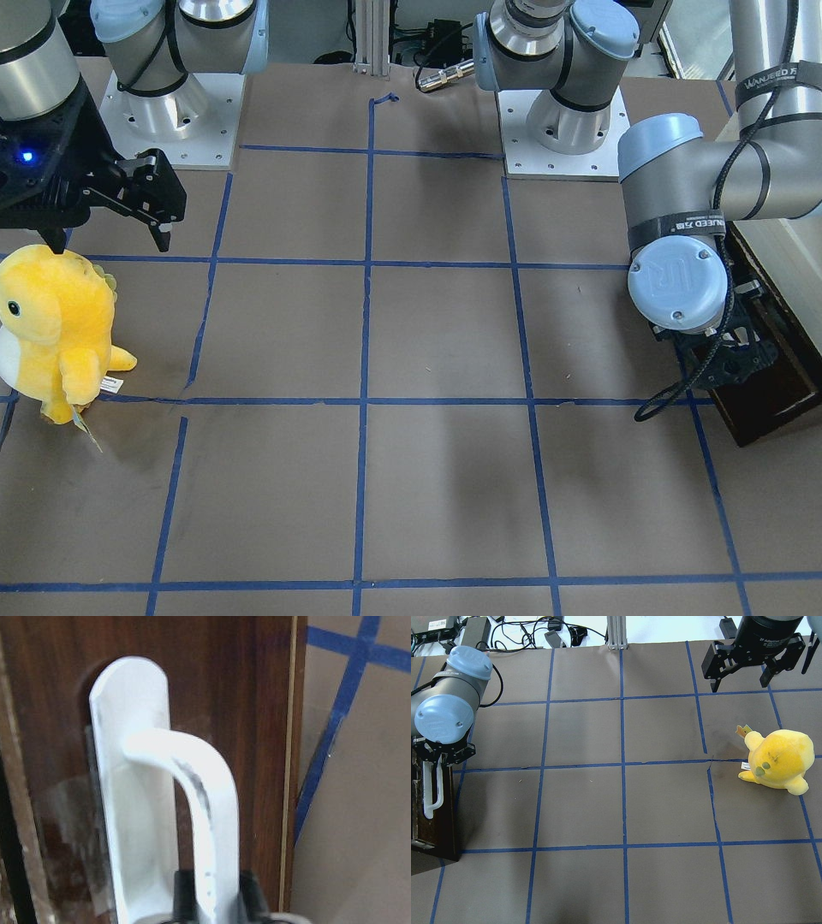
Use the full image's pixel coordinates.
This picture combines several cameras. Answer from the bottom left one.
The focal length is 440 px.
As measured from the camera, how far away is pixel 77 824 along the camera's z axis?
0.438 feet

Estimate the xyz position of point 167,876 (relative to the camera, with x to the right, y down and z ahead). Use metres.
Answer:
(-0.014, 0.040, 0.163)

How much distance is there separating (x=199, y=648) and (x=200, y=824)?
3.22 inches

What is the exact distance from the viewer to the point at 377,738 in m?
0.245

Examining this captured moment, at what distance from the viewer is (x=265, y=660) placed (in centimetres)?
22.5

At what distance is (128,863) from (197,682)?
0.254 feet

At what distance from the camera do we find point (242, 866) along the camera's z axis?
0.253 metres

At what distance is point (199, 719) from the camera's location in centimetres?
18.6

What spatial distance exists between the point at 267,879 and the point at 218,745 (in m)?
0.114

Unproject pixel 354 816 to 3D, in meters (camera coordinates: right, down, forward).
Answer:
(0.089, 0.028, 0.268)

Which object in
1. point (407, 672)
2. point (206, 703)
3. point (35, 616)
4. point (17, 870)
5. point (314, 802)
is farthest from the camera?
point (314, 802)

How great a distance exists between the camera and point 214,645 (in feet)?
0.608

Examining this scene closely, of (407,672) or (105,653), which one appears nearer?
(105,653)

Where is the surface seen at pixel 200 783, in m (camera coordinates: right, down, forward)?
(-0.001, 0.004, 0.122)

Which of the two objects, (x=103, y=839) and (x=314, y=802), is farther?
(x=314, y=802)

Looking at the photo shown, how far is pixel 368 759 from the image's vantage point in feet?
0.828

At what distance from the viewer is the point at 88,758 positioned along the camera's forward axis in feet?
0.433

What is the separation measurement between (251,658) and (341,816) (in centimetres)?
11.8

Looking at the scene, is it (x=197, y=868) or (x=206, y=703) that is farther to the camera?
(x=206, y=703)

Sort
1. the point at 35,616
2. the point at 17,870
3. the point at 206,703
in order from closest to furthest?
the point at 35,616, the point at 17,870, the point at 206,703

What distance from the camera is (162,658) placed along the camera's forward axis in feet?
0.511

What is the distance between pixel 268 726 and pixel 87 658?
13.5cm
